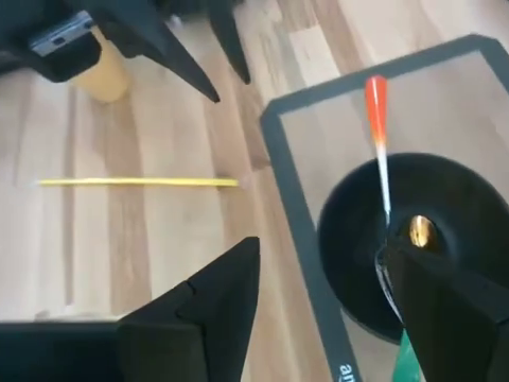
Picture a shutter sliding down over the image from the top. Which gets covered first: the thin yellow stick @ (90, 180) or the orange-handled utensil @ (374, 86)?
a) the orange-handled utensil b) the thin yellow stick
a
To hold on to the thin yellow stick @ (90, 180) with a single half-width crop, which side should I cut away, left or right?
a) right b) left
a
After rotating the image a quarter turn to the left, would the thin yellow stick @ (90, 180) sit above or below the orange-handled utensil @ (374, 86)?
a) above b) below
b
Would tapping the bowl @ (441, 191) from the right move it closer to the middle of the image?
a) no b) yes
b
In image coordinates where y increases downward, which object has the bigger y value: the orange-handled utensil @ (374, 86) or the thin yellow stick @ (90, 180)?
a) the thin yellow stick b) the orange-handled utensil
a
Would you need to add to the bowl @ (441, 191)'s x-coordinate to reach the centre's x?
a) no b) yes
a
